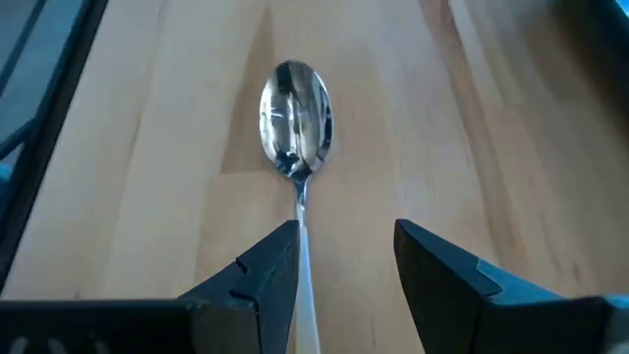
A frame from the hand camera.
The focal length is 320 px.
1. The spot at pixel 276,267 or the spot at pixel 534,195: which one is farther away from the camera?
the spot at pixel 534,195
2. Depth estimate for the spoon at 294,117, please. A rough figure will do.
135 mm
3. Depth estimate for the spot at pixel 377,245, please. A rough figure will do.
130 mm
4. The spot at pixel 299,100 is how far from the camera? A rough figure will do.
136 mm
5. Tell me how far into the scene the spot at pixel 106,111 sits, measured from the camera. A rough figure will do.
192 mm
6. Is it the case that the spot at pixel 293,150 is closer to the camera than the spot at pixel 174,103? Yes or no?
yes
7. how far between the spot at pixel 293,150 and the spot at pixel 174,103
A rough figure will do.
95 mm
